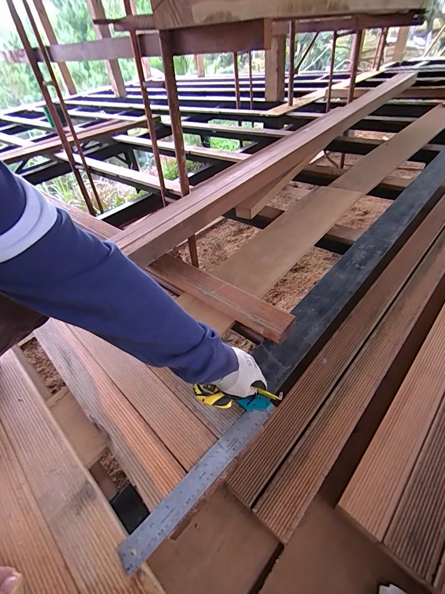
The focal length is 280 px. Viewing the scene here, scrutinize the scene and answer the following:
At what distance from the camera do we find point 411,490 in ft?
1.589

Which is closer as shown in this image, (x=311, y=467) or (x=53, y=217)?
(x=53, y=217)

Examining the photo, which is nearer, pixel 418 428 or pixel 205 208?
pixel 418 428

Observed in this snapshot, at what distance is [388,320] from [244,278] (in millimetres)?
409

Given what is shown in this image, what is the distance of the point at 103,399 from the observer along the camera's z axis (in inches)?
21.46

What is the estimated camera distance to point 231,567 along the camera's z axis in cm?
47.2

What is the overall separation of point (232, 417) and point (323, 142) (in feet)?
4.813

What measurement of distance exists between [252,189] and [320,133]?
0.576 meters

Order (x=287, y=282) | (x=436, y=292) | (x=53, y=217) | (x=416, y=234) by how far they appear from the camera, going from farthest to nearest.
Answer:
(x=287, y=282)
(x=416, y=234)
(x=436, y=292)
(x=53, y=217)

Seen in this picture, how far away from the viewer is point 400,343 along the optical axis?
700mm

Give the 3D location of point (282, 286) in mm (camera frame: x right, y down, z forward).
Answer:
(460, -79, 2150)

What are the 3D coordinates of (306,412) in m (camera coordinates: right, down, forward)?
(0.180, 0.248, 0.599)

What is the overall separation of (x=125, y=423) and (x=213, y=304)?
352mm

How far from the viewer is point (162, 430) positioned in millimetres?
494

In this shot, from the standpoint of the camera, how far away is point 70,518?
411 mm

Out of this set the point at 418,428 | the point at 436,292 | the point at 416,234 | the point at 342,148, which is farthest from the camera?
the point at 342,148

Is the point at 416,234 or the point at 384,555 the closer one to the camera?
the point at 384,555

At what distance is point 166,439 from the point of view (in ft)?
1.582

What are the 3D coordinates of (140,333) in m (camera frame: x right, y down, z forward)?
(-0.099, 0.044, 0.336)

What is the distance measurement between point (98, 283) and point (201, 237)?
8.535ft

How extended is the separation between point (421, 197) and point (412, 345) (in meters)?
0.742

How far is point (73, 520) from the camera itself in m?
0.410

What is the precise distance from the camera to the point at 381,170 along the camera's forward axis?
4.444ft
